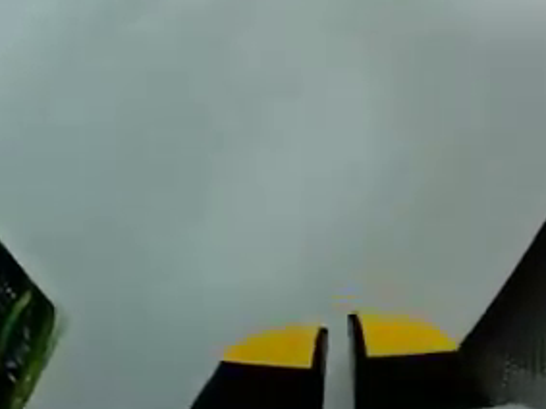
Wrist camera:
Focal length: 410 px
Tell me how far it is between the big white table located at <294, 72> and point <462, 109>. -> About 3.4 in apart.
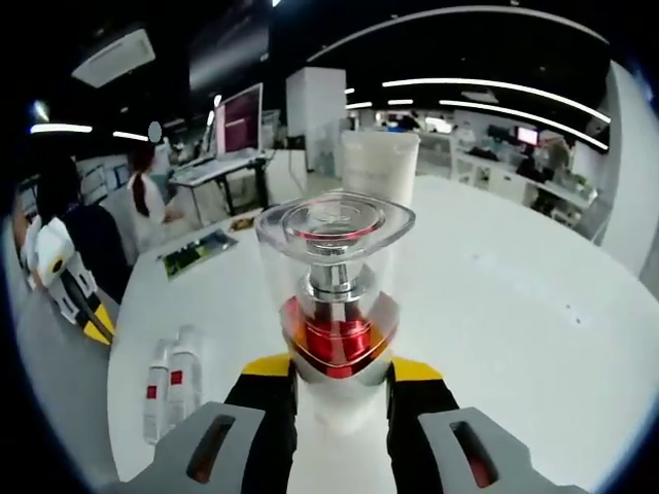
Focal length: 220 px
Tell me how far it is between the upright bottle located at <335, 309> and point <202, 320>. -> About 9.8 in apart.
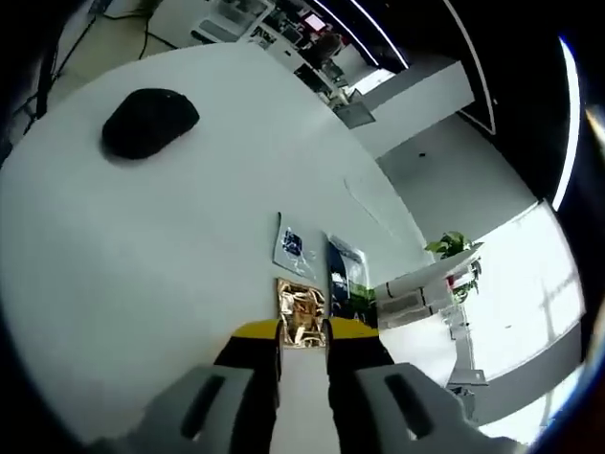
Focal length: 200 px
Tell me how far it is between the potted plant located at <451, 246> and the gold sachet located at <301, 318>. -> About 42.2 in apart.
